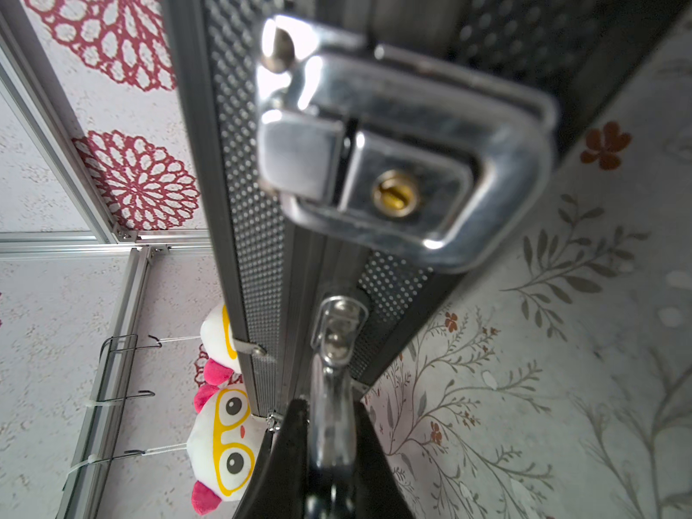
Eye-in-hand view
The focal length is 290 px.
What's the range from the camera to point x=140, y=35? Give it in cm. Round it. Say it as you would aloud. Thirty-three centimetres
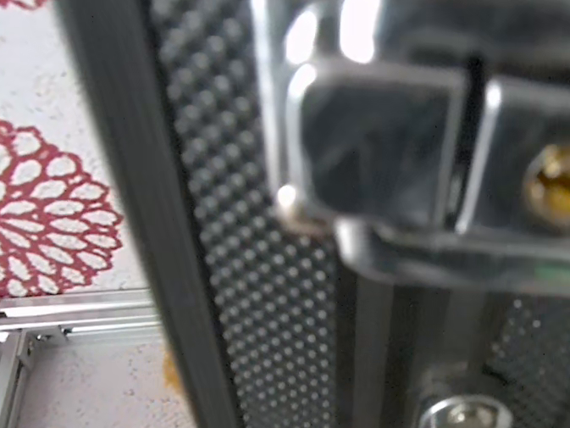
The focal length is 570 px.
What's the range from the camera to point x=306, y=287? Give it in cm. Round it. Say it as you would aloud. Seven centimetres
